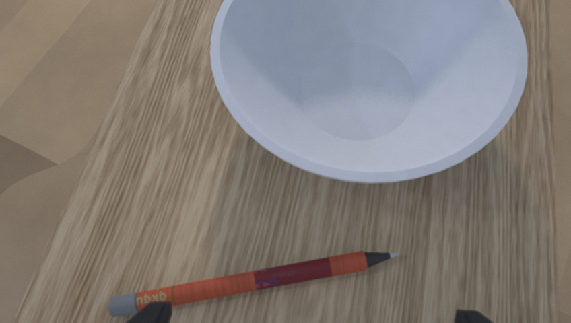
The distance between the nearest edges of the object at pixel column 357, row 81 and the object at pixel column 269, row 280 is 3 cm.
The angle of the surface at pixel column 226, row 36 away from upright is 20°.
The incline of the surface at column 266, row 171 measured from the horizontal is 0°.
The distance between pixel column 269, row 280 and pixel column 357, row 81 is 11 cm.
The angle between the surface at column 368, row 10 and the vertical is 48°.
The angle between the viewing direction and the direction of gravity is 25°.
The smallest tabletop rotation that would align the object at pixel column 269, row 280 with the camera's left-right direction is 10°.
